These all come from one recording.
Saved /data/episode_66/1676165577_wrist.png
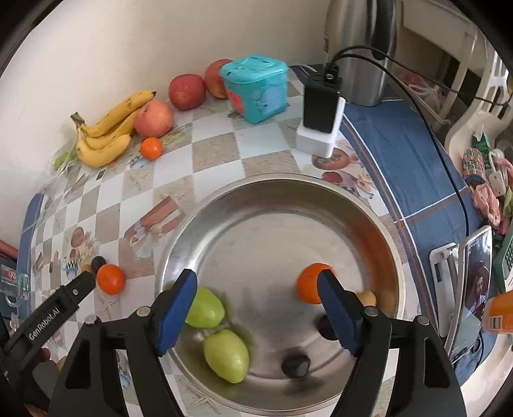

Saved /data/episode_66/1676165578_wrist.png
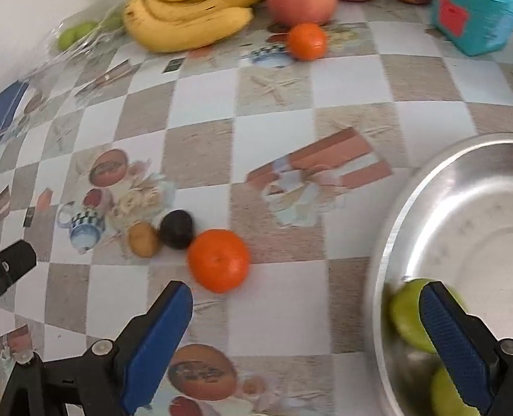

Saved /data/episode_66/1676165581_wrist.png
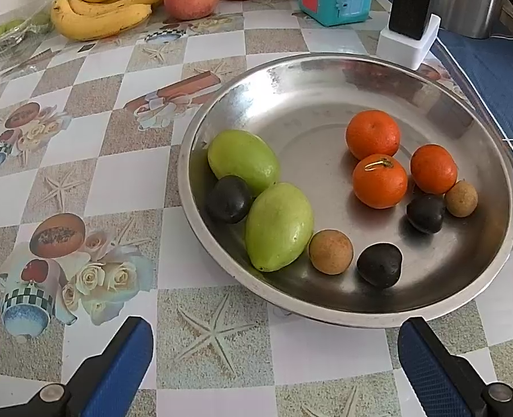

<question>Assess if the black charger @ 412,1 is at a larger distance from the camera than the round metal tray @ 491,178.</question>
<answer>yes</answer>
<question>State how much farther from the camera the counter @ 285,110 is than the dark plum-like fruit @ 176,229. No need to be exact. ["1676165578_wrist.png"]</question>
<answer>4cm</answer>
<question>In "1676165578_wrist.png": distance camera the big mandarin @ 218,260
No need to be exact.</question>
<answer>17cm</answer>
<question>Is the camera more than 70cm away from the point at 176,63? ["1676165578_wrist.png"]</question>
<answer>no</answer>
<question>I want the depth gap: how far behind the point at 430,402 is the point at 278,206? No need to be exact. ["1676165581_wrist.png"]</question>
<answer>11cm</answer>
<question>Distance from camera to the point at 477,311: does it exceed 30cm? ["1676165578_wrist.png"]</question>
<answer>no</answer>
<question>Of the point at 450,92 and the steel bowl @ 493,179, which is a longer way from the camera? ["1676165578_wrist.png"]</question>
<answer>the point at 450,92</answer>
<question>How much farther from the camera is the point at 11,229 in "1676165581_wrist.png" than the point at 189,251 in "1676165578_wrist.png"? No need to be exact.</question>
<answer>6cm</answer>
